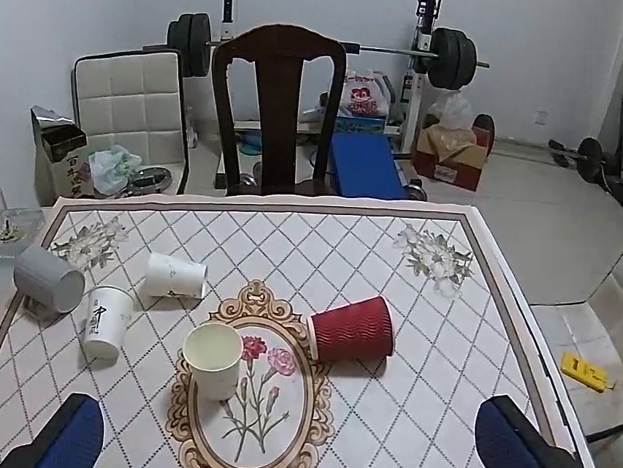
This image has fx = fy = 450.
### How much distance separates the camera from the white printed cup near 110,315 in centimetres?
60.5

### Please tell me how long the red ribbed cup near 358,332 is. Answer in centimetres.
11.1

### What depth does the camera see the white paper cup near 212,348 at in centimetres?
54.3

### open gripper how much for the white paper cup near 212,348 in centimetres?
6.9

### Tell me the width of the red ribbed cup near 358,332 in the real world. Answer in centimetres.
7.4

